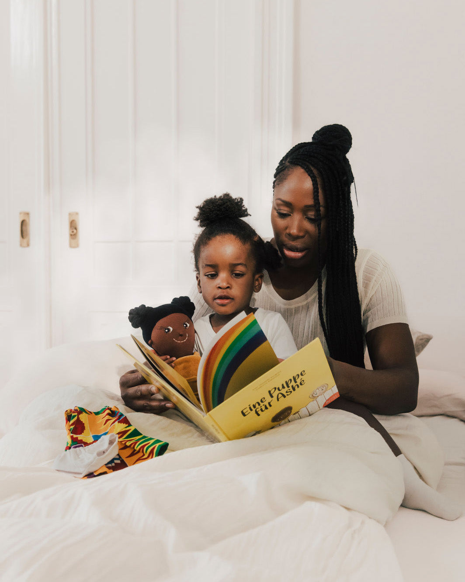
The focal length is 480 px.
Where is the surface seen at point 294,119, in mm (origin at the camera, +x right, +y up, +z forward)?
(239, 660, 1834)

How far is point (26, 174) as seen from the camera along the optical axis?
7.00 feet

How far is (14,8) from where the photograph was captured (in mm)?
2107

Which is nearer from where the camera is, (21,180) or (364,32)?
(364,32)

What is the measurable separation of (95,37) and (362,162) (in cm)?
127

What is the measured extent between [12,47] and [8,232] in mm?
812

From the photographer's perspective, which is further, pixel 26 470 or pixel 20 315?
pixel 20 315

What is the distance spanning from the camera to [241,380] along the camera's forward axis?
716mm

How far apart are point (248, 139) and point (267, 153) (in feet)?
0.39

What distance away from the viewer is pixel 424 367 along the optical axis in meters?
1.60

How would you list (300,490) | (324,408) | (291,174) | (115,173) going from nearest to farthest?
(300,490)
(324,408)
(291,174)
(115,173)

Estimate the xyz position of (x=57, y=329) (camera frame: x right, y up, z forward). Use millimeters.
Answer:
(-778, -171, 2129)

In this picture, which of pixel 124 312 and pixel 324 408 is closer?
pixel 324 408

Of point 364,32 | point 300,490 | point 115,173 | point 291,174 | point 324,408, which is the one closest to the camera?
point 300,490

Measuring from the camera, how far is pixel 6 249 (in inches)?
86.4

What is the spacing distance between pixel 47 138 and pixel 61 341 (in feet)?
2.96

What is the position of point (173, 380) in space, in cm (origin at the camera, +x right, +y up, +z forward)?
(-10, -15, 78)

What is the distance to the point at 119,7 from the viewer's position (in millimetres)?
2021

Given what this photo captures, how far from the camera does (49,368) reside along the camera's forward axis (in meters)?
1.13

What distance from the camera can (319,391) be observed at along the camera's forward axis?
0.71m

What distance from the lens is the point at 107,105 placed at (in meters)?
2.06

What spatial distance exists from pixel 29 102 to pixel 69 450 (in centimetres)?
188

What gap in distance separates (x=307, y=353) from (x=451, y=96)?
1.40m
